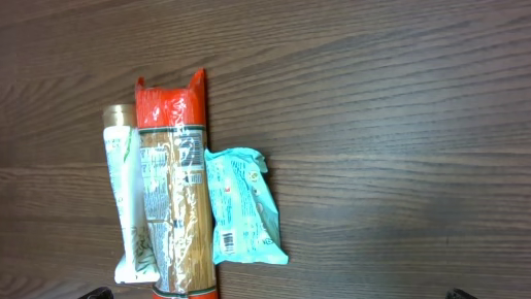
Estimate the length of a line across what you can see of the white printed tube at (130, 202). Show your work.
Actual span ≈ 20.0 cm
Opposite edges: (123, 105), (137, 281)
Span in pixels = √((137 − 123)² + (281 − 105)²) = 177 px
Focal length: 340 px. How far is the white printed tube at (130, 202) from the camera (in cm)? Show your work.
Depth = focal length × actual span ÷ span in pixels = 340 × 20.0 ÷ 177 = 38.4 cm
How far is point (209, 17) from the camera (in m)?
0.389
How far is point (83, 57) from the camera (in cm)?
44.8
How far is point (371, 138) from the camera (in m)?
0.338
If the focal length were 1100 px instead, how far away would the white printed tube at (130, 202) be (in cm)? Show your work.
Depth = focal length × actual span ÷ span in pixels = 1100 × 20.0 ÷ 177 = 124.3 cm
